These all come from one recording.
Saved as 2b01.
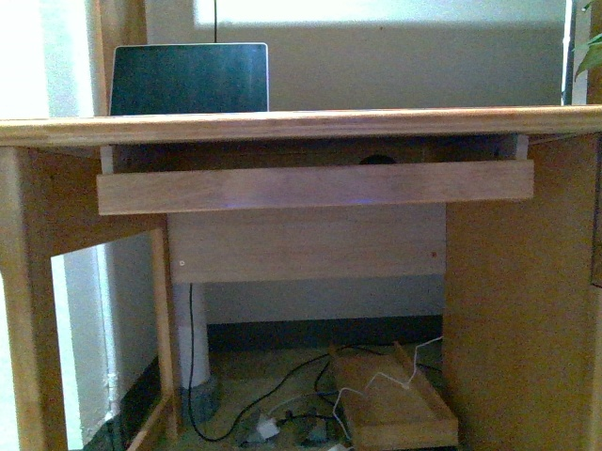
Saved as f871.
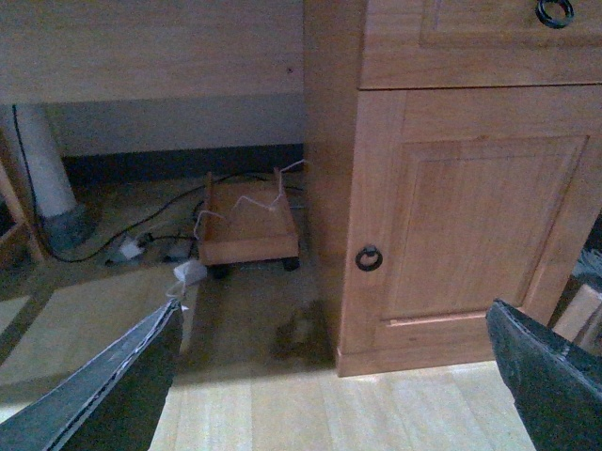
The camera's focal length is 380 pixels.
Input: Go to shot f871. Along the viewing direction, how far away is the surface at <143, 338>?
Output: 0.082 m or so.
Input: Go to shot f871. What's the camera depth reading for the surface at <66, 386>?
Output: 0.069 m from the camera.
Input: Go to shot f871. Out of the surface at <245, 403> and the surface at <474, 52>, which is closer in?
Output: Pretty sure it's the surface at <474, 52>.
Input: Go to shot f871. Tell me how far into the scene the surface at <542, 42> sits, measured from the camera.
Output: Somewhere near 0.421 m.
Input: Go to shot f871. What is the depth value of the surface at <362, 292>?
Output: That's 0.603 m.
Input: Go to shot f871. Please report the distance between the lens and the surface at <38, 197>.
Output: Around 1.094 m.
